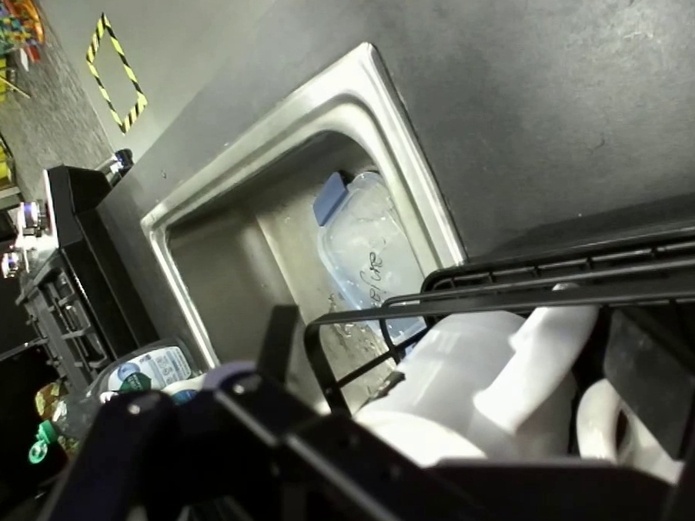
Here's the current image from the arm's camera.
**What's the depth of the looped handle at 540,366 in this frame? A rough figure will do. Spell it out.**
two hundred fifteen millimetres

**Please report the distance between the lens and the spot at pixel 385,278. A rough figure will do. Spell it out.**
six hundred twenty-four millimetres

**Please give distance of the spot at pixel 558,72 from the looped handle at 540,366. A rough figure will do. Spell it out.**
one hundred forty-eight millimetres

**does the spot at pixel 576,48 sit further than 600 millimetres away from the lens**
no

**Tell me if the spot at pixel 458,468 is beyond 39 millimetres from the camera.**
yes

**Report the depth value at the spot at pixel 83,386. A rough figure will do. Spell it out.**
one thousand one hundred twenty-eight millimetres

